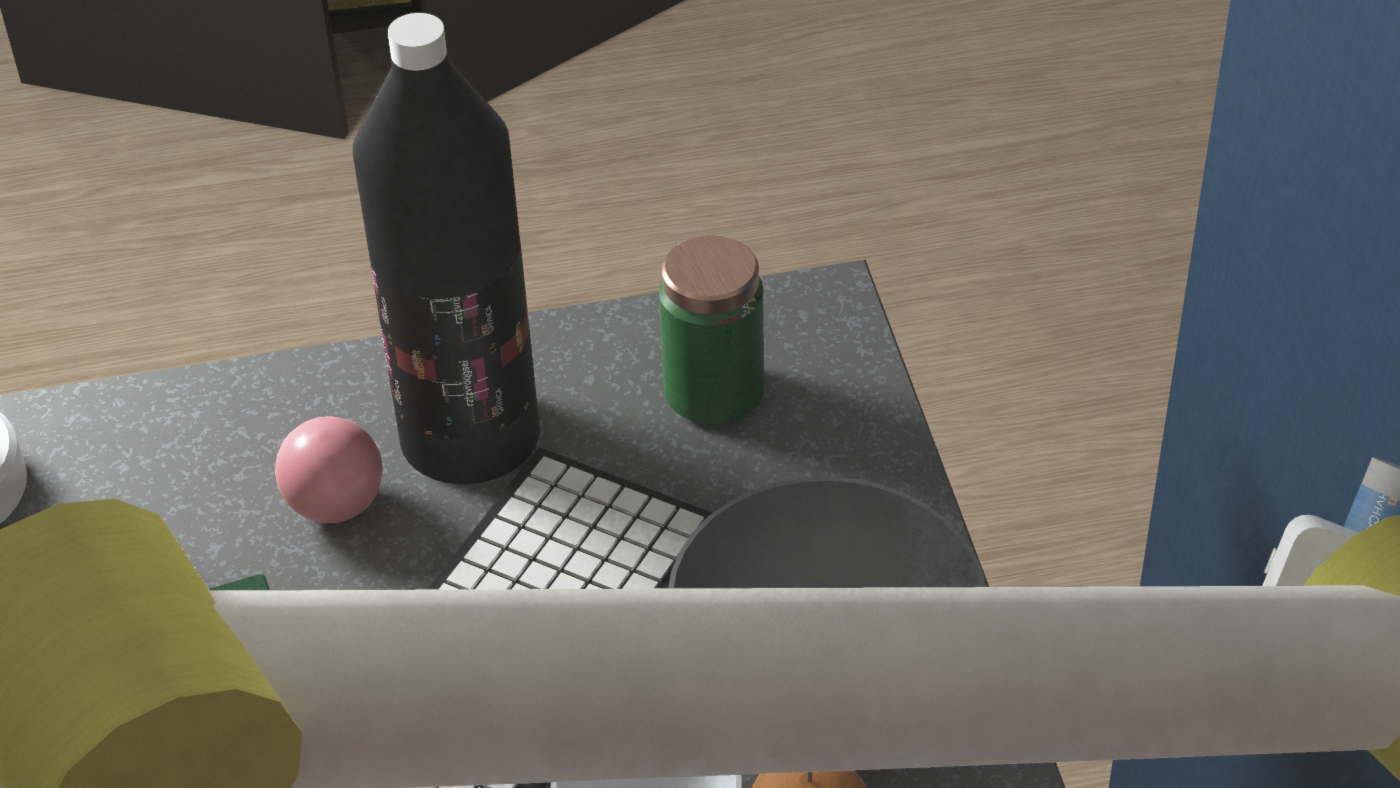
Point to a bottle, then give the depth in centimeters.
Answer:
[446, 264], 136.8 centimeters

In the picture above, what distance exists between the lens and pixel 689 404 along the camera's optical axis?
1.511 meters

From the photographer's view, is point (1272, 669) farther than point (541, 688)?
Yes

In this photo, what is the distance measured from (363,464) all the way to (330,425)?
0.031 metres

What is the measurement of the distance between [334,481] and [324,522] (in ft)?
0.118

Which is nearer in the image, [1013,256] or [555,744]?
[555,744]

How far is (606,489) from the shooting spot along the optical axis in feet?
4.809

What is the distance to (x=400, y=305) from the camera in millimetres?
1399

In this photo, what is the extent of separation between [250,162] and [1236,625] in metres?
2.202

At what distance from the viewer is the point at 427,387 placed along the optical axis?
1.439m

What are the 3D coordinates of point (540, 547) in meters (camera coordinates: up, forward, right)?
(-0.091, 1.437, -0.094)

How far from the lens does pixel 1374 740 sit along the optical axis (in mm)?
991

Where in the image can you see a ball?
(329, 469)

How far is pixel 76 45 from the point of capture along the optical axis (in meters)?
3.030

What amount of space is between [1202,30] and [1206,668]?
2302 mm

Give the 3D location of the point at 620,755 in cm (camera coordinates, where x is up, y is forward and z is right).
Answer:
(-12.5, 84.5, -2.8)

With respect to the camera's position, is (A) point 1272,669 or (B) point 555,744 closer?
(B) point 555,744

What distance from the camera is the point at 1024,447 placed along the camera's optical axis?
8.560ft

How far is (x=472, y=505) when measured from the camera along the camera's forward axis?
1.483 meters
